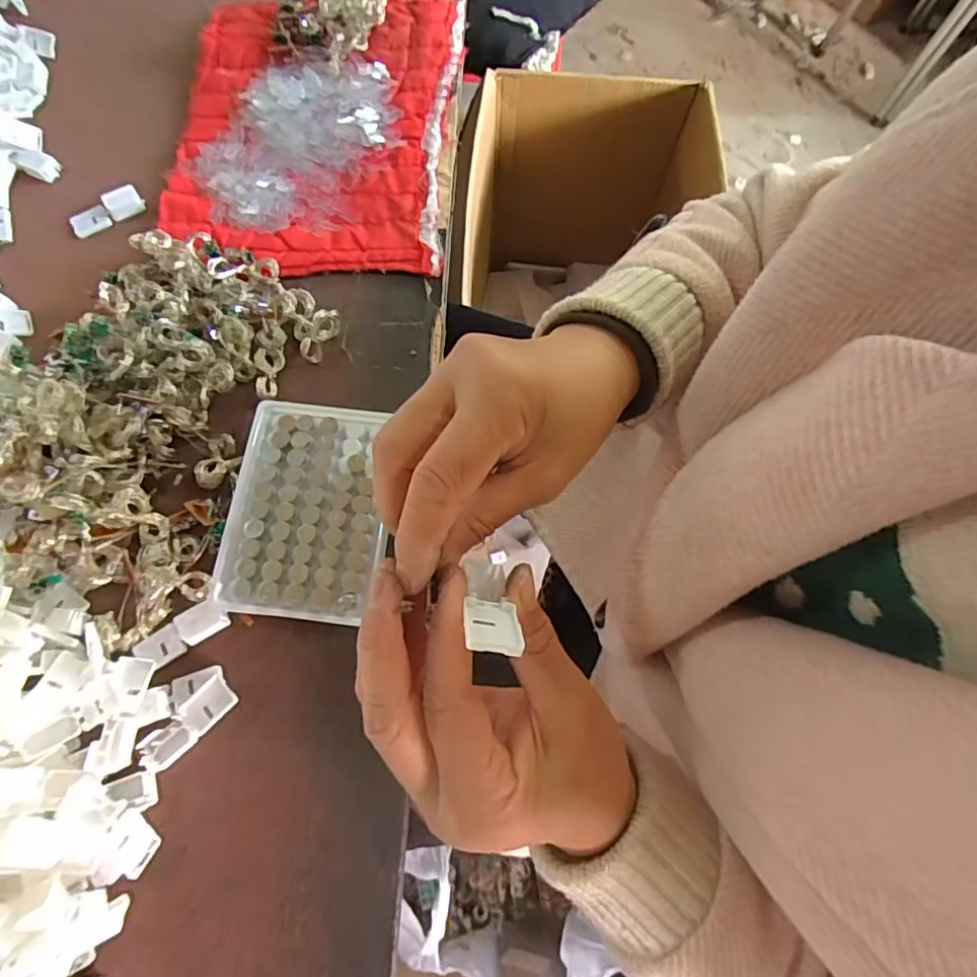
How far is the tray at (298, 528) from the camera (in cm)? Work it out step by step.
Edge pixels: (298, 403), (298, 620)
Actual size ≈ 13.4 cm
Size in pixels = 620 − 403 = 217 px
Focal length ≈ 570 px
Distance from the camera = focal length × actual size ÷ size in pixels = 570 × 13.4 ÷ 217 = 35.2 cm
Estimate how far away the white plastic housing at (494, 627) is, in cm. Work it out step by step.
Edge pixels: (504, 598), (504, 656)
Actual size ≈ 2.0 cm
Size in pixels = 656 − 598 = 58 px
Distance from the camera = focal length × actual size ÷ size in pixels = 570 × 2.0 ÷ 58 = 19.7 cm
